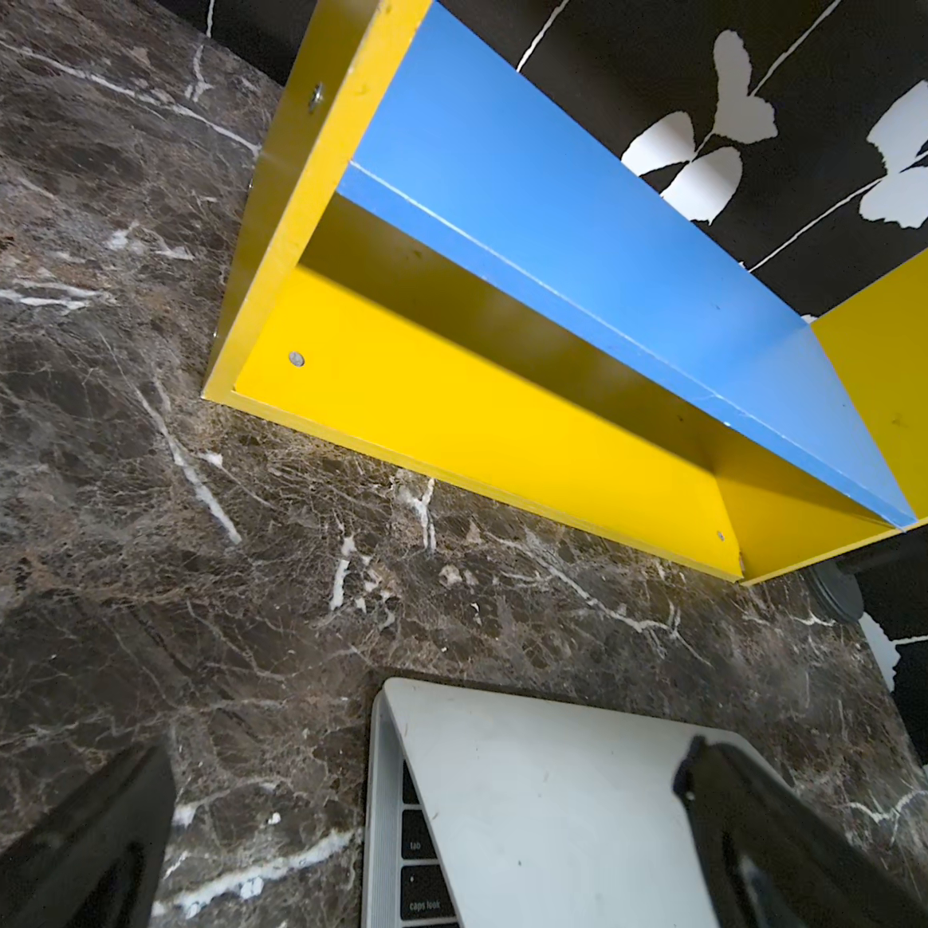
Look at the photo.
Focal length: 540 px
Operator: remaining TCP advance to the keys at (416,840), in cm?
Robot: The keys at (416,840): 7.2 centimeters.
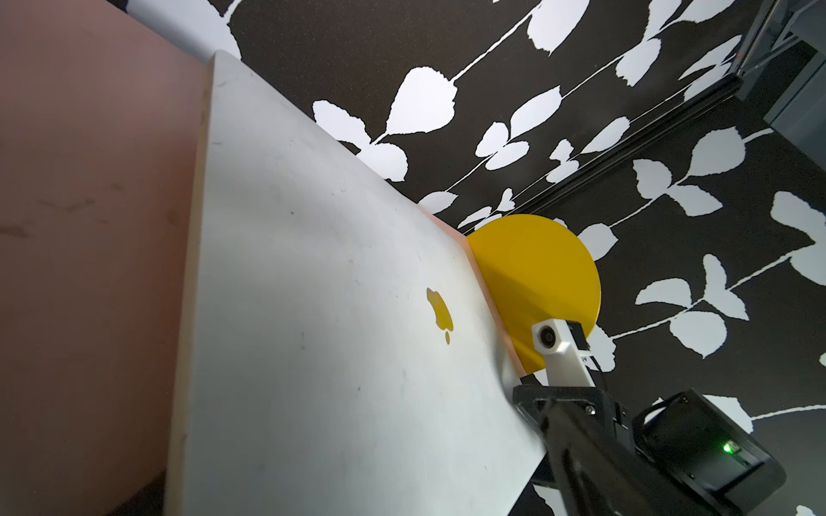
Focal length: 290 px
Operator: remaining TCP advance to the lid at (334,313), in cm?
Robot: The lid at (334,313): 3.6 centimeters.
